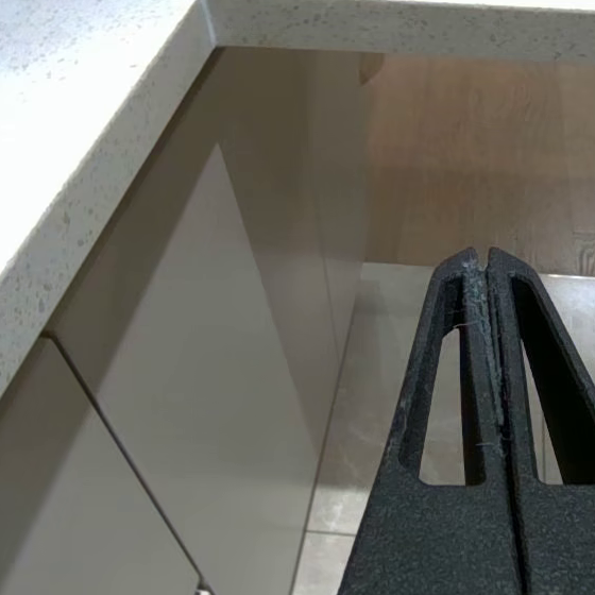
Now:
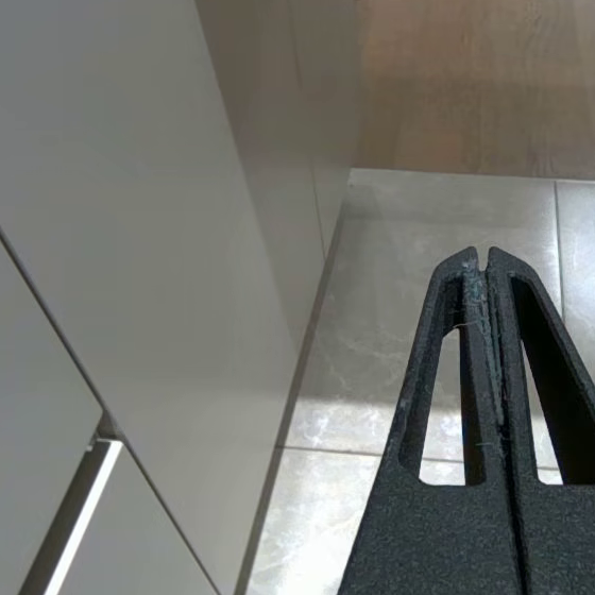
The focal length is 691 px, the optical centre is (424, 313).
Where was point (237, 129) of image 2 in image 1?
[280, 321]
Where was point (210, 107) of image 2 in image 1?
[264, 323]
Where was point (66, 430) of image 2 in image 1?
out of view
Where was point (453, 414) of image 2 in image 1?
hidden
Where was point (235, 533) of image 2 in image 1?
out of view
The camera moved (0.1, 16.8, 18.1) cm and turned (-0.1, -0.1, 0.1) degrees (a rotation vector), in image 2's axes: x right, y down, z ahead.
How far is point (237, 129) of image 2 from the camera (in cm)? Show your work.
Match in image 1: (280, 321)
Lens distortion: small
Without the rotation = (280, 321) rotated by (0.1, 0.1, -0.1) degrees = (281, 320)
Parallax in y = 320 - 129 = 191 px
Pixels from centre = 320 - 313 = 7 px
Depth = (focal length * move down - pixels from centre * move ahead) / parallax = (691 * 16.8 - 7 * 18.1) / 191 = (11608.8 - 126.7) / 191 = 11482.1 / 191 = 60.1 cm
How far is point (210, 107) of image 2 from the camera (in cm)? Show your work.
Match in image 1: (264, 323)
Lens distortion: small
Without the rotation = (264, 323) rotated by (0.1, 0.1, -0.1) degrees = (265, 322)
Parallax in y = 322 - 107 = 215 px
Pixels from centre = 322 - 313 = 9 px
Depth = (focal length * move down - pixels from centre * move ahead) / parallax = (691 * 16.8 - 9 * 18.1) / 215 = (11608.8 - 162.9) / 215 = 11445.9 / 215 = 53.2 cm
